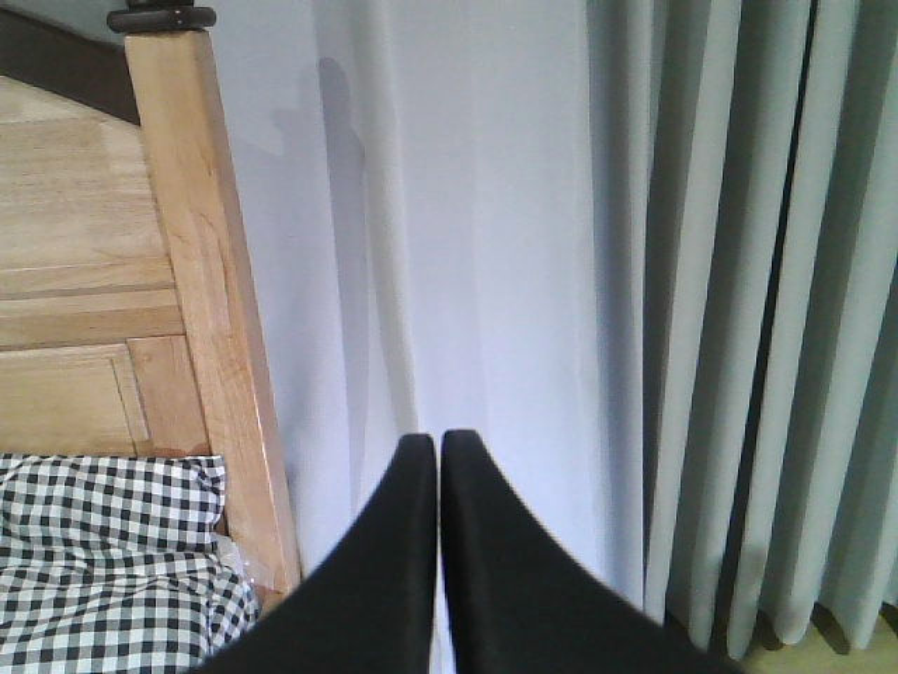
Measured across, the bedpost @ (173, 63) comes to 7 centimeters.
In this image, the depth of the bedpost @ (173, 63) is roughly 61 centimeters.
